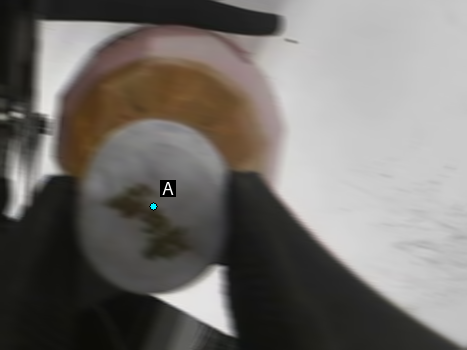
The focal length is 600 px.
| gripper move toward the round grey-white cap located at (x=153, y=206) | 0.0 inches left, 0.4 inches up and 0.5 inches back |
